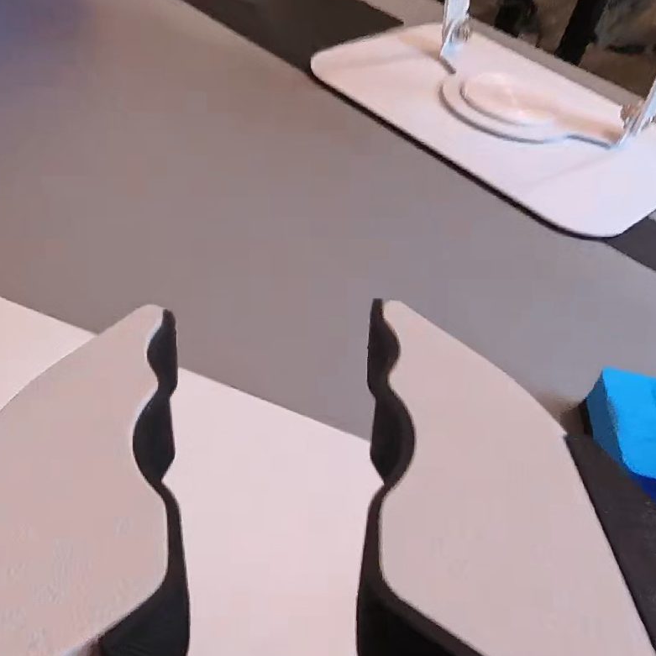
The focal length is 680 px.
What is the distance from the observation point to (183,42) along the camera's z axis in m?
0.447

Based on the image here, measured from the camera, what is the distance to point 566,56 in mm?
1942

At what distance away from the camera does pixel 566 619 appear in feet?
0.229

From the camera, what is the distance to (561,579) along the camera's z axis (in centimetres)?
7.4

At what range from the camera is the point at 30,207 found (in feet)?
0.981

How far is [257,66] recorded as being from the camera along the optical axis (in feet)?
1.451

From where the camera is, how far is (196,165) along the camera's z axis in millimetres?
348
